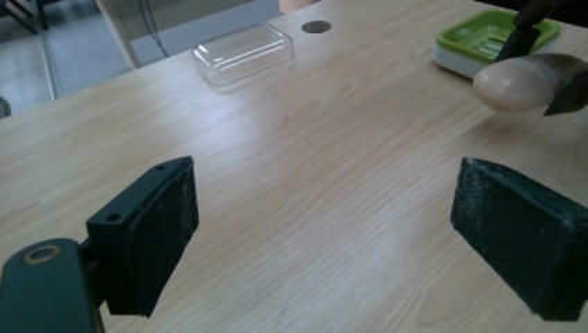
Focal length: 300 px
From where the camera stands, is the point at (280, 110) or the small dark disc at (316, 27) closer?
point at (280, 110)
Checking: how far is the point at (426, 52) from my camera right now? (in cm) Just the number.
40.4
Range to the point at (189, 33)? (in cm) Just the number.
207.2
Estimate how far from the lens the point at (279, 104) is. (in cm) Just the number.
35.4
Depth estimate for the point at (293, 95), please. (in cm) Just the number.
36.4
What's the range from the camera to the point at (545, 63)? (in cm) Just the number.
23.9
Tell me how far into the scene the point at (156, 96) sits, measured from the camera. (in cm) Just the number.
39.3
